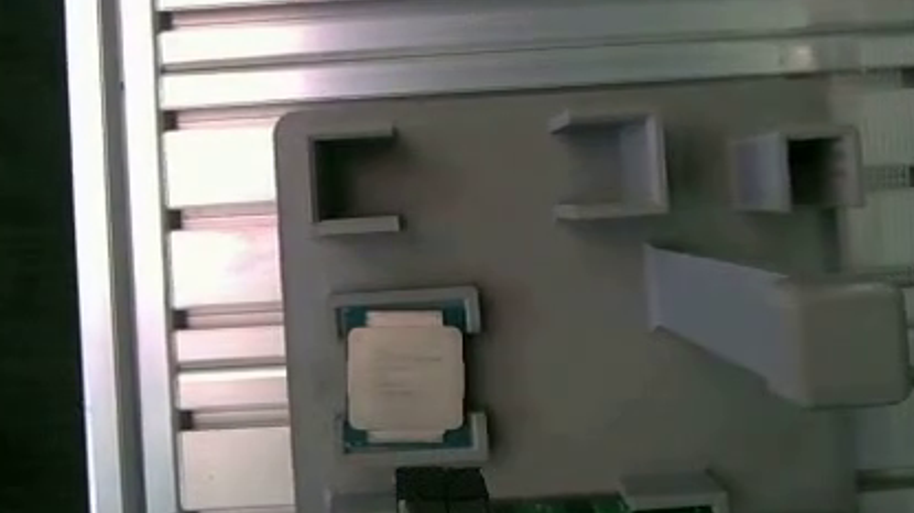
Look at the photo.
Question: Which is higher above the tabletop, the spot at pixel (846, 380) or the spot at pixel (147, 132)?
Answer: The spot at pixel (846, 380)

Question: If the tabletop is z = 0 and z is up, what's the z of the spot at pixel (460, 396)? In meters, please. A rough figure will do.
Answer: 0.02m

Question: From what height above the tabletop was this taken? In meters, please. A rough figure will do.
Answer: 0.35m

